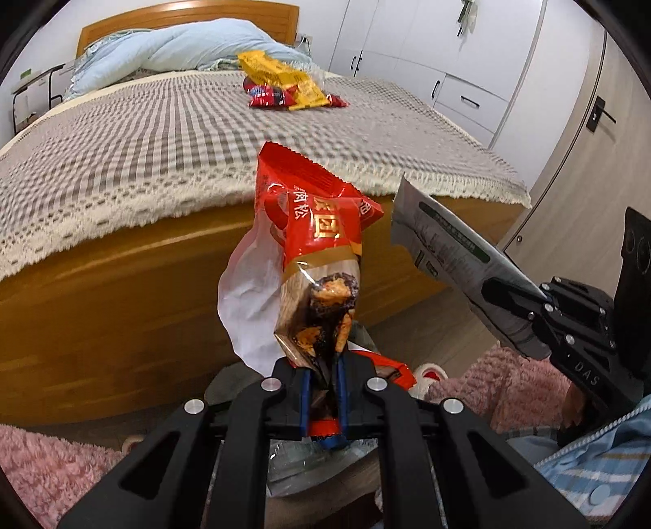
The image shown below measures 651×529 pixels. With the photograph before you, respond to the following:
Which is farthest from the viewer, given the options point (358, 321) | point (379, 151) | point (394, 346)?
point (394, 346)

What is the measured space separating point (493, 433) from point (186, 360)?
0.31m

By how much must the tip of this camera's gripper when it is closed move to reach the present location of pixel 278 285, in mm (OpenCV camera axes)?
(-19, -30, -22)

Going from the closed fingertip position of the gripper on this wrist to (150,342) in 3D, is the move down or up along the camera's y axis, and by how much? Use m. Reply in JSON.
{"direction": "down", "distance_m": 0.033}

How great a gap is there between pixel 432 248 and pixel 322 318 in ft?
0.37

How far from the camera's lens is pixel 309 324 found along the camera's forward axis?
9.6cm

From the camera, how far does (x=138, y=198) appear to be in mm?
130

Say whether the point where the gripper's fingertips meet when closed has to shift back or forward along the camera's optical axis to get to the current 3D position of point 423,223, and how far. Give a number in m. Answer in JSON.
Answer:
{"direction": "forward", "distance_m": 0.031}

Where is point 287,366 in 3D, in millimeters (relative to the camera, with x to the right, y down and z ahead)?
(-14, 35, 92)

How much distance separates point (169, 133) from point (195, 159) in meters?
0.07

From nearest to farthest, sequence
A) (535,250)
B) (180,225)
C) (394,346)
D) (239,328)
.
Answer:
1. (239,328)
2. (180,225)
3. (394,346)
4. (535,250)

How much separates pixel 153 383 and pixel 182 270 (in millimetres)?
222

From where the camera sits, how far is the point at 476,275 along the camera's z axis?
14.5cm

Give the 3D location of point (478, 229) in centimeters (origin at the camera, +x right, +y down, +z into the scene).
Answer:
(31.5, -9.1, 42.9)

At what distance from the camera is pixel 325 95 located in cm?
37.7

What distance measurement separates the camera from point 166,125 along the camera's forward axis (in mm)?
192

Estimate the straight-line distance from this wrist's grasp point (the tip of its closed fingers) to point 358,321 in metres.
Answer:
0.34

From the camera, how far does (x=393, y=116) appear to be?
495mm

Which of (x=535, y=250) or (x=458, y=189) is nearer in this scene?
(x=458, y=189)

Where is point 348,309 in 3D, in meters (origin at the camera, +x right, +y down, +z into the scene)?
(0.010, 0.014, 0.097)

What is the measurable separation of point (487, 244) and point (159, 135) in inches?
11.10

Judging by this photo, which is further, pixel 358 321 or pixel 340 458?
pixel 358 321

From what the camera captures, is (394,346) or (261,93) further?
(394,346)

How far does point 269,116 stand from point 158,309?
0.25m

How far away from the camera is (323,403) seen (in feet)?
0.31

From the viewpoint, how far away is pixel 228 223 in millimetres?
167

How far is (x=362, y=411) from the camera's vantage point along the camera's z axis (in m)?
0.07
